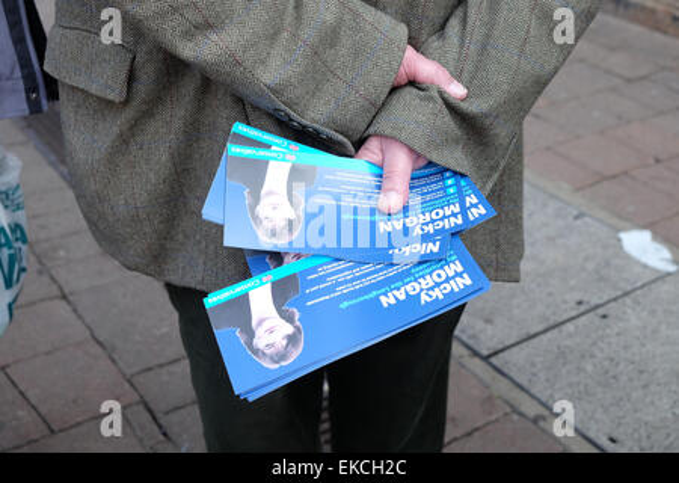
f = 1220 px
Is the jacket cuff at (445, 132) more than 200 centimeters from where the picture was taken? no
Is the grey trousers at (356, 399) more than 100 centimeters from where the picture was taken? yes
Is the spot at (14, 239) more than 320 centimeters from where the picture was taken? no
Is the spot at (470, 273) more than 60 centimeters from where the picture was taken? yes
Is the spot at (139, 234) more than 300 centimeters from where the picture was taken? no
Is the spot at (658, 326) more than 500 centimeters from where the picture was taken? no
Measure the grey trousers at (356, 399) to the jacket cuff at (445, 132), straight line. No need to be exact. 46 centimeters
